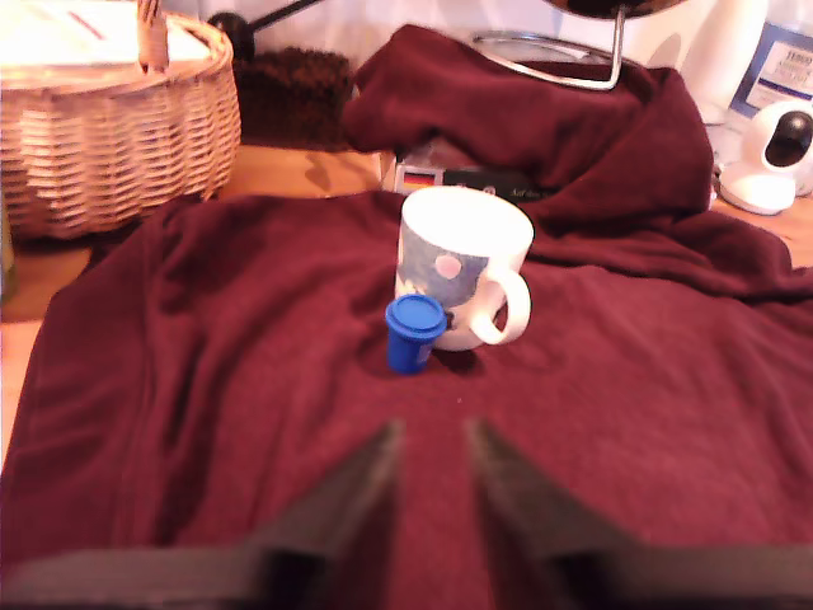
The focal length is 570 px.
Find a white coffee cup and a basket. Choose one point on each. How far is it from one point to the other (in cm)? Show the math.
White coffee cup: pixel (464, 242), depth ≈ 33.6 cm
Basket: pixel (106, 142), depth ≈ 35.7 cm
Difference in the image plane ≈ 22.9 cm
Depth difference = 35.7 - 33.6 = 2.1 cm
Distance = √(difference in the image plane² + depth difference²) = √(22.9² + 2.1²) = 23.0 cm
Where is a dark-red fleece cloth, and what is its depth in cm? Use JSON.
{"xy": [207, 371], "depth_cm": 31.3}
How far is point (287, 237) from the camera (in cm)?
44.5
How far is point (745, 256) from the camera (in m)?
0.487
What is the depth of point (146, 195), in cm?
39.5
